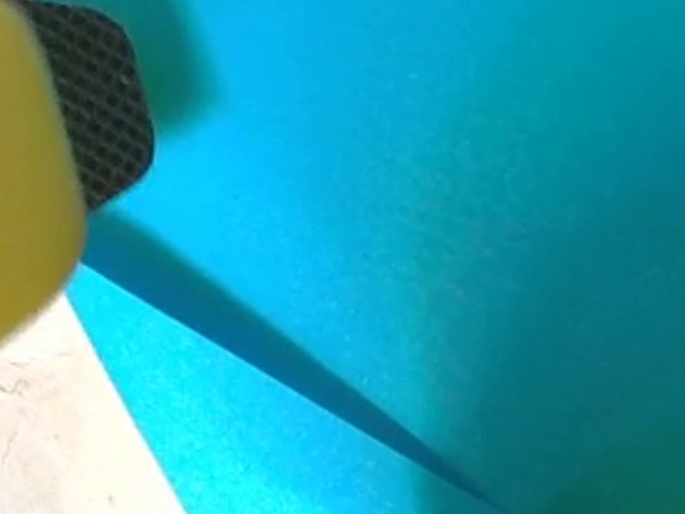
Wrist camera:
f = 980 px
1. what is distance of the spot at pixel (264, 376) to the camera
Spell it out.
four inches
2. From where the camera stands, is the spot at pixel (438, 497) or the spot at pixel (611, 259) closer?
the spot at pixel (611, 259)
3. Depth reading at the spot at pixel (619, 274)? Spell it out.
three inches
